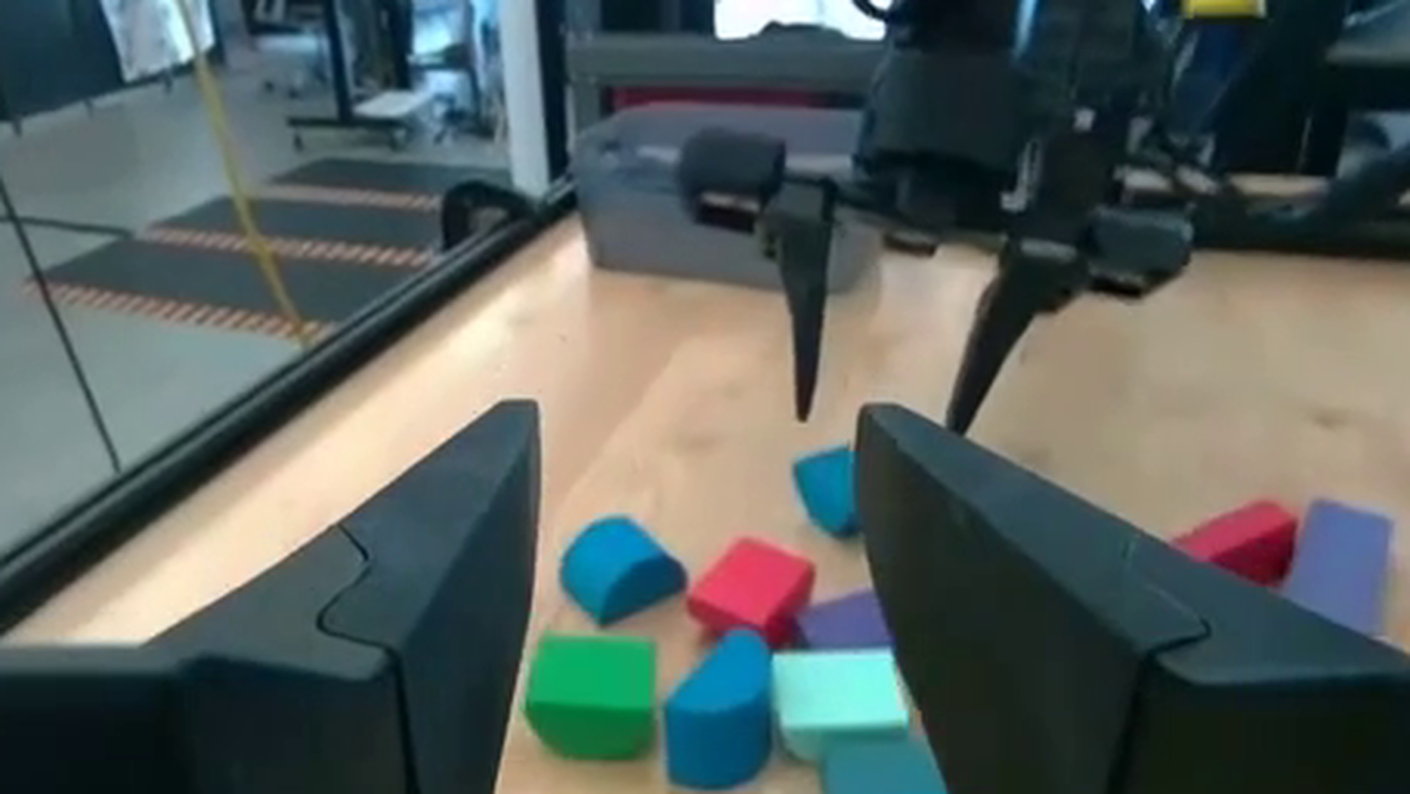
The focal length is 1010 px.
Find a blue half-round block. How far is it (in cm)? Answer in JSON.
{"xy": [616, 570], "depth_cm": 34.9}
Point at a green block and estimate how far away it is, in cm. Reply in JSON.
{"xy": [589, 693], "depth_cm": 29.4}
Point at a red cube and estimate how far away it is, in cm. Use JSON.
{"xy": [756, 588], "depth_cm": 33.3}
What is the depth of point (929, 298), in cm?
59.6
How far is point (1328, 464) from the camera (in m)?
0.41
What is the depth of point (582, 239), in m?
0.72
